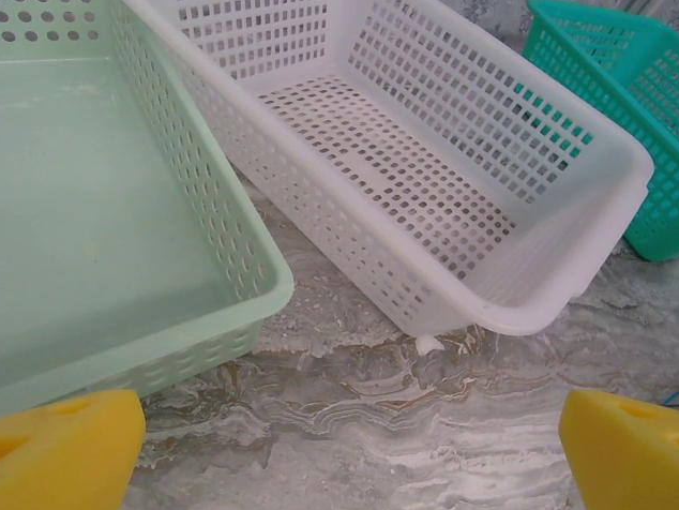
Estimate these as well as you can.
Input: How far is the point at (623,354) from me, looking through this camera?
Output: Approximately 13.3 inches
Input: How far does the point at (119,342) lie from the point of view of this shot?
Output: Approximately 9.4 inches
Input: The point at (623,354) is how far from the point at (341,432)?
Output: Approximately 9.9 inches
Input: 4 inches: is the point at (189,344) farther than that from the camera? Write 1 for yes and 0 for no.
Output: 1
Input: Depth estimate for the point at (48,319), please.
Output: Approximately 9.3 inches
